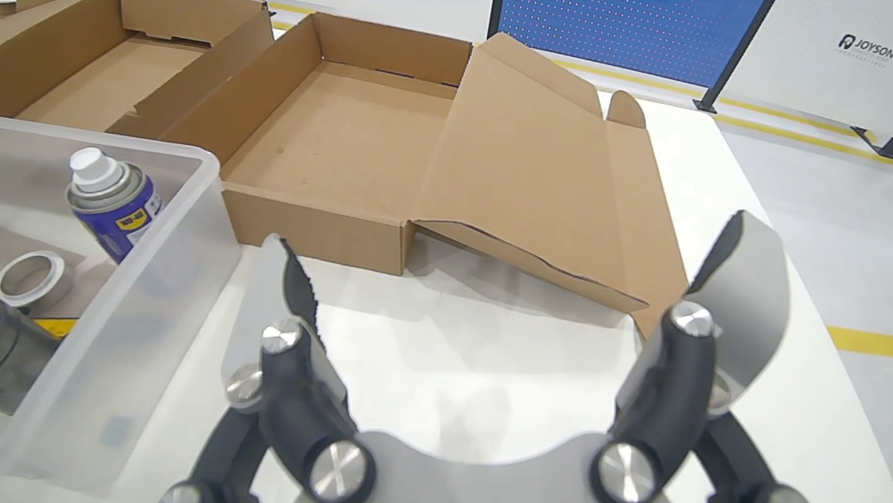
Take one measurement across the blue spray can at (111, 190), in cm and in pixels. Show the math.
Real size ~ 4.5 cm
Edges: (83, 224), (134, 164)
Apparent size = sqrt((134 - 83)**2 + (224 - 164)**2) = 79 px
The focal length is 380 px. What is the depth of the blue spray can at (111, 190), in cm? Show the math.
Distance = focal length * real size / apparent size = 380 * 4.5 / 79 = 21.6 cm
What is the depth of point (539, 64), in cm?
49.7
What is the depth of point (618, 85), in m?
2.262
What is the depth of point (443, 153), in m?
0.330
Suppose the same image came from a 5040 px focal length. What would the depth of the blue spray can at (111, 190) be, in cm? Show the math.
Distance = focal length * real size / apparent size = 5040 * 4.5 / 79 = 287.1 cm
